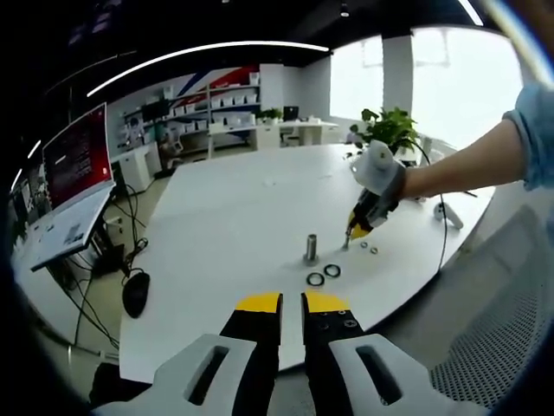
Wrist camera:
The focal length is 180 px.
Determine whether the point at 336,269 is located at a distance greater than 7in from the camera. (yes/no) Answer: Yes
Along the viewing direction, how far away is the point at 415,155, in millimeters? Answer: 981mm
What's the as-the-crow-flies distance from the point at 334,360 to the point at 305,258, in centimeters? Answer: 33.5cm
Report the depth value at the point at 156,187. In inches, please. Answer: 109.6in
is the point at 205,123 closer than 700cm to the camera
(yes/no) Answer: Yes
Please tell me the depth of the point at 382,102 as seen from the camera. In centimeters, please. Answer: 246.3cm
